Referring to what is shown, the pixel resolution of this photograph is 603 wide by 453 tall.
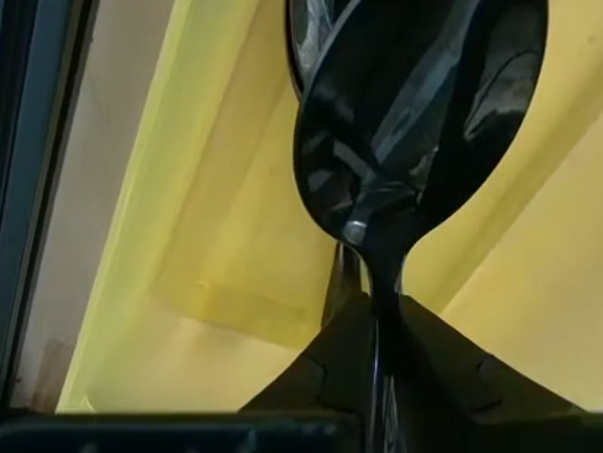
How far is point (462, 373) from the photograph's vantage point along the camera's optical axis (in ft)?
0.216

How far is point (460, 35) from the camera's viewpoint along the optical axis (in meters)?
0.065

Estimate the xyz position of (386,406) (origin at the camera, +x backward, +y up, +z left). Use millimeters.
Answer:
(-91, -35, -17)

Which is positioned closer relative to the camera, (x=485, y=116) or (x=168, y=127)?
(x=485, y=116)

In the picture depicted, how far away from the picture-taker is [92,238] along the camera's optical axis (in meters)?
0.166

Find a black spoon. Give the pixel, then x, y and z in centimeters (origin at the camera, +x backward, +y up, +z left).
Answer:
[415, 103], at (-7.0, 1.9, -1.7)

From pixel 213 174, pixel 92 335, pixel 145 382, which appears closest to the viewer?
pixel 213 174

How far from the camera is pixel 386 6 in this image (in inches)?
2.51

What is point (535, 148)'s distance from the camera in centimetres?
14.8

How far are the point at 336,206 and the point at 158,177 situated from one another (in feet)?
0.281

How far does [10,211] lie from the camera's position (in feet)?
0.458

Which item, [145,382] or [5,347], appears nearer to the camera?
[5,347]

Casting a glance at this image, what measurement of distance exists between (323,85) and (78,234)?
0.124 m

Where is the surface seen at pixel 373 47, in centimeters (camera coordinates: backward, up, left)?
(-6.7, 2.5, -1.0)

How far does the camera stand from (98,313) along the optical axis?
0.176 metres

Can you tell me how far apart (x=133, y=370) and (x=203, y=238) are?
0.240 feet

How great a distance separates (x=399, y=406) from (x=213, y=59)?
0.101 m

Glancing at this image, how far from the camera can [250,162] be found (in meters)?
0.151
